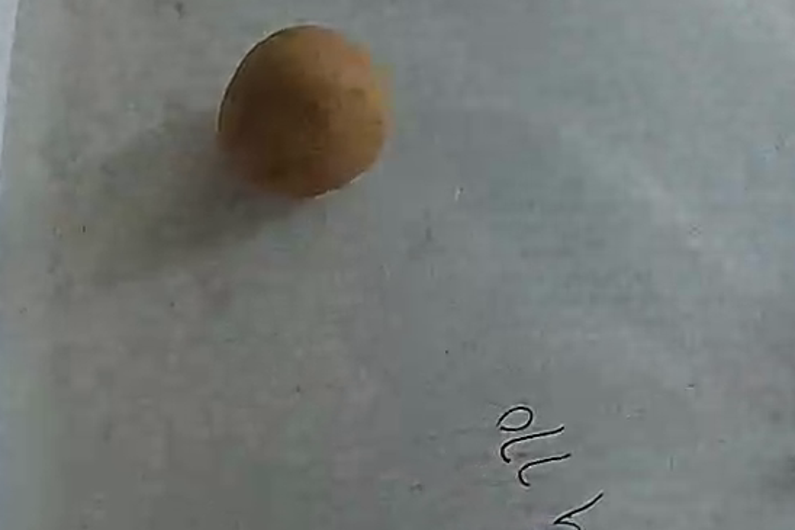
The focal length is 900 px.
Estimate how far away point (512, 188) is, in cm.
14.0
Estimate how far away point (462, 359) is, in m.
0.136
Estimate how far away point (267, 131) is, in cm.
11.9
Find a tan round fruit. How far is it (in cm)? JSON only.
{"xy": [306, 106], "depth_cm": 11.8}
